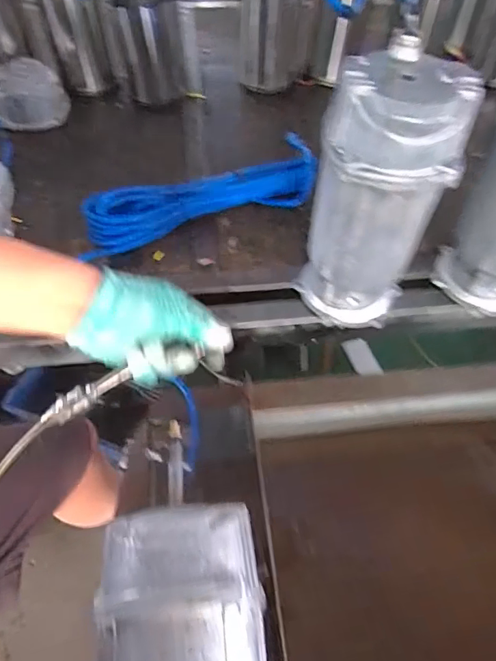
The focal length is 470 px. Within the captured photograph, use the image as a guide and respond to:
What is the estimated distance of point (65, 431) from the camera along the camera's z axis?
632 mm

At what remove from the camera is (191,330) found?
0.430 meters

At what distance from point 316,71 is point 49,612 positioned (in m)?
1.397

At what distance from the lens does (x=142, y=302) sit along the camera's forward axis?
1.361ft

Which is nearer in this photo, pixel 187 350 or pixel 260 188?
pixel 187 350

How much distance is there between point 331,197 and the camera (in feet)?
1.630

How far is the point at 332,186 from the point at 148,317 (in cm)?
23.2

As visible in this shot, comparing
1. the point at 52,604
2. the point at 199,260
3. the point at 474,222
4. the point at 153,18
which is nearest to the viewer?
the point at 474,222

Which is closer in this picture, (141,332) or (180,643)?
(180,643)

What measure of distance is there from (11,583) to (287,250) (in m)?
0.596

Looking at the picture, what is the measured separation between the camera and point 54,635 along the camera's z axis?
44.27 inches

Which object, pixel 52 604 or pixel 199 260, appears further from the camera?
pixel 52 604

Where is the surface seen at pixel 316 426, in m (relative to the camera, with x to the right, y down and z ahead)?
(0.089, 0.124, 0.606)

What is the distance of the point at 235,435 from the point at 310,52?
802mm

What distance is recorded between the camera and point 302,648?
518mm

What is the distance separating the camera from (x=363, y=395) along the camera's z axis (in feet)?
1.913

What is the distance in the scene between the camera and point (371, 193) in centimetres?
46.2

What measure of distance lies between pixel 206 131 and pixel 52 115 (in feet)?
0.934

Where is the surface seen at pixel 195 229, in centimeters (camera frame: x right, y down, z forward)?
(-8.1, -15.7, 72.4)

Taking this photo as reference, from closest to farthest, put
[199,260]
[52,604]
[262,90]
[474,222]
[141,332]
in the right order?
[141,332], [474,222], [199,260], [262,90], [52,604]

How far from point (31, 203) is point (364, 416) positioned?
2.038ft

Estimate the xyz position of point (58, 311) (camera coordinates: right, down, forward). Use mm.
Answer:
(-158, -16, 390)

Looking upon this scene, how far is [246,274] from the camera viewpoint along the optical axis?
677mm
